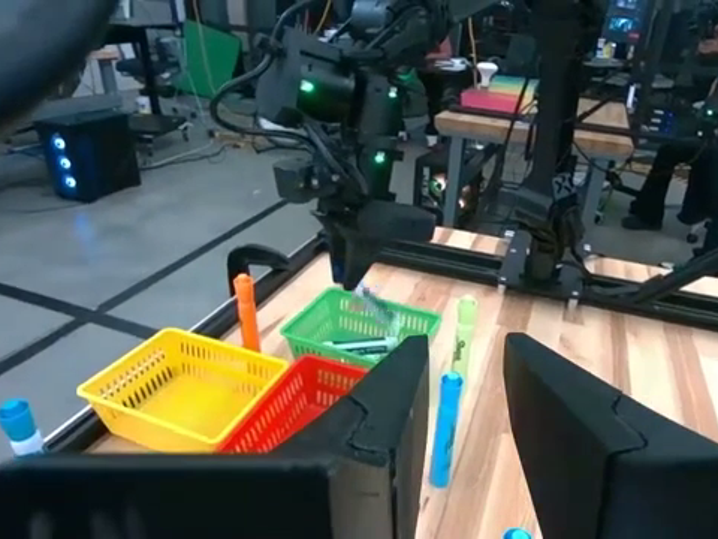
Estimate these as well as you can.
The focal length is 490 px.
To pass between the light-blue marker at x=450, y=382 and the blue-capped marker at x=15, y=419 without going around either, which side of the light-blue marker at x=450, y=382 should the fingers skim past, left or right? left
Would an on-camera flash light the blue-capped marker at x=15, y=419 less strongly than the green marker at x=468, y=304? no
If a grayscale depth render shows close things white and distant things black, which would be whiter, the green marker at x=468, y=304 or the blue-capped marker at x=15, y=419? the blue-capped marker
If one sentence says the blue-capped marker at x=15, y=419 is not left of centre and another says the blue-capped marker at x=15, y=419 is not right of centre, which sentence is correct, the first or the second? the second
